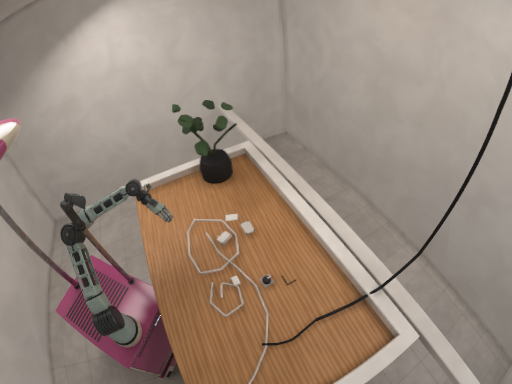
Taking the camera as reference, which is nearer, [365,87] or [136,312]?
[136,312]

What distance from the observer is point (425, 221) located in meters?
1.780

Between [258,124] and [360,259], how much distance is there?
247.3cm

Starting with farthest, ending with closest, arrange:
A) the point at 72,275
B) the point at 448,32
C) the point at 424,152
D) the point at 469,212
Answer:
1. the point at 72,275
2. the point at 424,152
3. the point at 469,212
4. the point at 448,32

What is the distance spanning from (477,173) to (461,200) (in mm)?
264

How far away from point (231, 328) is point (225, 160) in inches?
42.33

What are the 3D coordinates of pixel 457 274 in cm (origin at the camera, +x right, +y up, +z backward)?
(171.4, -70.2, -153.8)

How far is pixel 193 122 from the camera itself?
151.5cm

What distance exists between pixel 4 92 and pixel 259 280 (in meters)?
2.992

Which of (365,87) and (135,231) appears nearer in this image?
(365,87)

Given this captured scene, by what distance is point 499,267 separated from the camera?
1123mm

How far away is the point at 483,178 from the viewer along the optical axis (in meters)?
1.151

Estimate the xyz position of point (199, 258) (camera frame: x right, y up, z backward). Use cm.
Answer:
(-31.3, -36.8, -131.6)

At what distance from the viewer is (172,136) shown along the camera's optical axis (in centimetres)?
281.6

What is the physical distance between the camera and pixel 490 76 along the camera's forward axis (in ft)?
2.820

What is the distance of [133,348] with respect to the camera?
1042mm

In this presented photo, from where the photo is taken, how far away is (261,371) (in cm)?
86.8

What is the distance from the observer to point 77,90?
1931mm

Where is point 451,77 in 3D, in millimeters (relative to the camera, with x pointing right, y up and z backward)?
(1251, 733, -1120)

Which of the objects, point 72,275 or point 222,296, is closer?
point 222,296

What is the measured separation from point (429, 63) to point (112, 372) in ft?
10.736

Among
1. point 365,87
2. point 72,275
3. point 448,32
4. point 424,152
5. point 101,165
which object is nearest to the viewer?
point 448,32

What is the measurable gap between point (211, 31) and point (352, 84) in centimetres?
155.5
